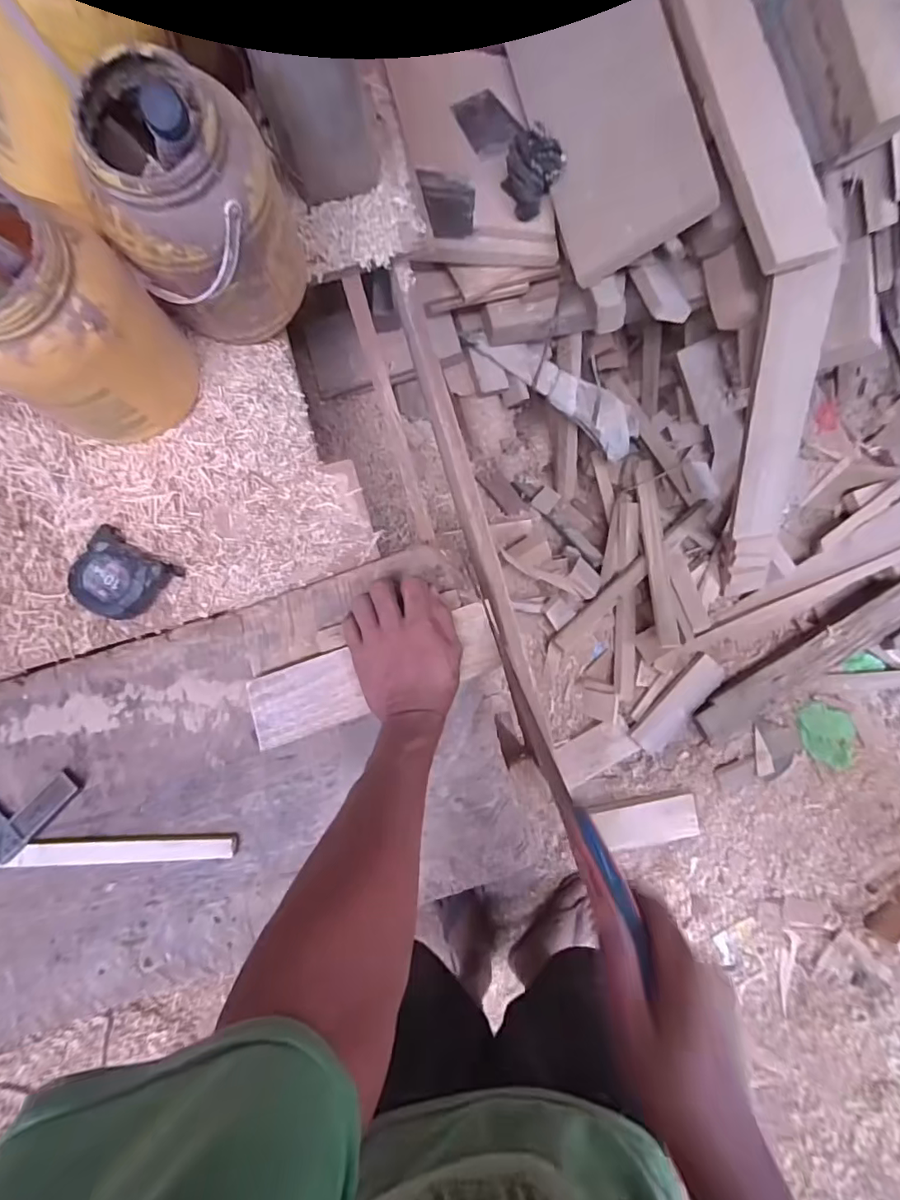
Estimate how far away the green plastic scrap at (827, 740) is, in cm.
114.5
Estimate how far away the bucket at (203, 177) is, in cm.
48.0
